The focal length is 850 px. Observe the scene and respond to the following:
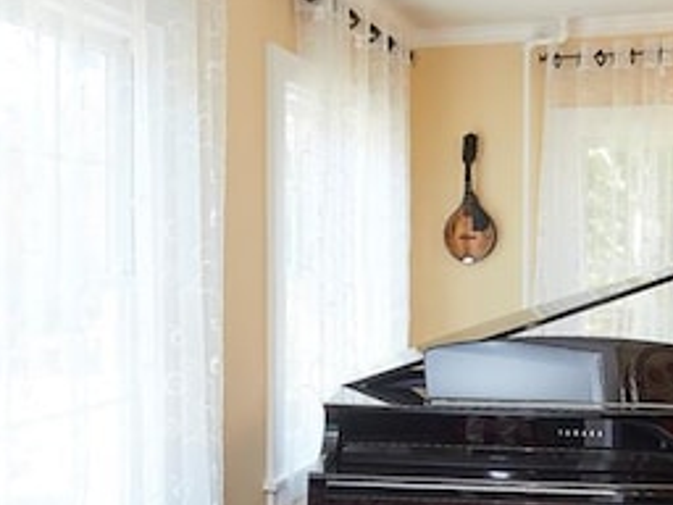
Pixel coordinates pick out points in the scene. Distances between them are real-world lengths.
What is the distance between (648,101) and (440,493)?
2.46 m

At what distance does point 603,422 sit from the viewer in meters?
2.20

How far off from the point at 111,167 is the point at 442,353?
1.06m

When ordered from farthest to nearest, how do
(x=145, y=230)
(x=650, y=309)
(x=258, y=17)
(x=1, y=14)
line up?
1. (x=650, y=309)
2. (x=258, y=17)
3. (x=145, y=230)
4. (x=1, y=14)

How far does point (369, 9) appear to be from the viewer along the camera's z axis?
3772mm

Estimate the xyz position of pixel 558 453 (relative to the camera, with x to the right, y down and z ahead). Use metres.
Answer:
(0.60, 0.54, 2.22)

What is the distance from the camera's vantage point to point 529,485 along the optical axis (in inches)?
84.8

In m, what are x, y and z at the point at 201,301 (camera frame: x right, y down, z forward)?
(-0.35, 0.13, 2.35)

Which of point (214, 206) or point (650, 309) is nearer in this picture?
point (214, 206)

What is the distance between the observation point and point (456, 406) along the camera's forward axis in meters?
2.33

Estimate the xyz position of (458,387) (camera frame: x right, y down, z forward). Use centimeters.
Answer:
(37, 40, 247)

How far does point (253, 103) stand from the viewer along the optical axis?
287 centimetres

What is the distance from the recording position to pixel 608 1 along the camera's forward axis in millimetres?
3711

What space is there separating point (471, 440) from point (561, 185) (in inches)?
81.7

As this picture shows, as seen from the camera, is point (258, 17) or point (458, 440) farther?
point (258, 17)

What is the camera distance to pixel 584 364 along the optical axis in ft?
7.86

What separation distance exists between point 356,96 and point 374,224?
0.56m

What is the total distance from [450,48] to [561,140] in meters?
0.79

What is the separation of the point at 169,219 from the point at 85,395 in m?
0.49

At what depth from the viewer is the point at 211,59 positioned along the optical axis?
2432 millimetres

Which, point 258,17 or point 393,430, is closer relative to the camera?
point 393,430

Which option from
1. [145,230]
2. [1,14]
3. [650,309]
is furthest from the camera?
[650,309]

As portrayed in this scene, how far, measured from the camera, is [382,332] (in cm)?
378
